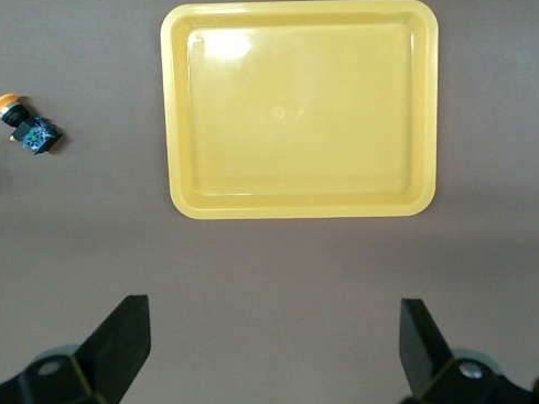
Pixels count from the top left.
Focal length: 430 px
Seen from the camera, the yellow tray lies at a depth of 0.548m.
Edge to edge, the yellow tray spans 0.334m.
